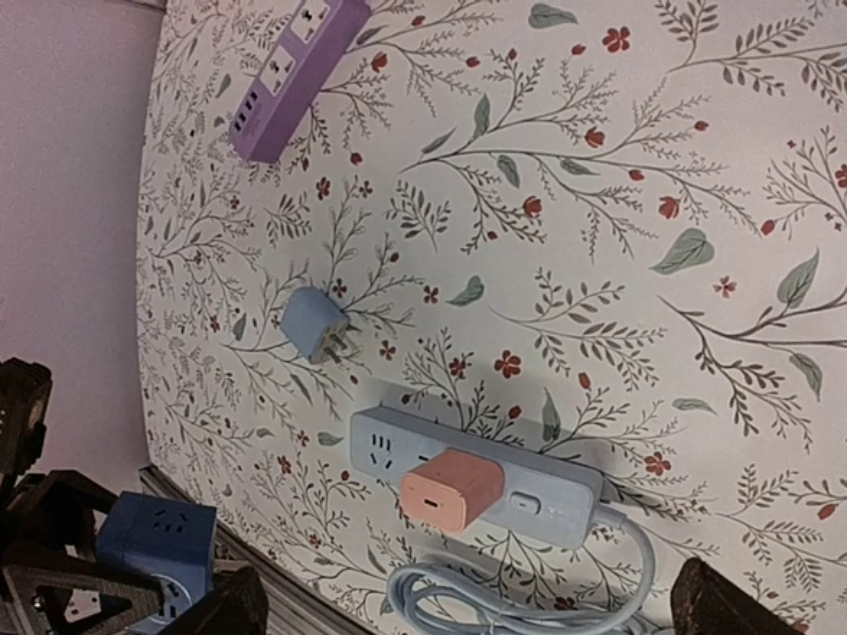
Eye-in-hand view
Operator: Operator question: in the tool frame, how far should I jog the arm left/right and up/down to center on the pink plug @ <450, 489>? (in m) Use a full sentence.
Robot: In the tool frame, pointing the fingers straight at the pink plug @ <450, 489> calls for a shift of 0.007m to the left and 0.081m down.
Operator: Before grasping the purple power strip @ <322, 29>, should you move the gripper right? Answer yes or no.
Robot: no
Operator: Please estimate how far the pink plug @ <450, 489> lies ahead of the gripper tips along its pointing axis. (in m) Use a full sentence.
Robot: The axial distance from the jaws to the pink plug @ <450, 489> is 0.126m.
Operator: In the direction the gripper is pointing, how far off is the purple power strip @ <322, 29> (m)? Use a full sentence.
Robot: The approach depth from the fingertips to the purple power strip @ <322, 29> is about 0.305m.
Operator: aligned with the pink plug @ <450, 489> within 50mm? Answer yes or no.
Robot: no
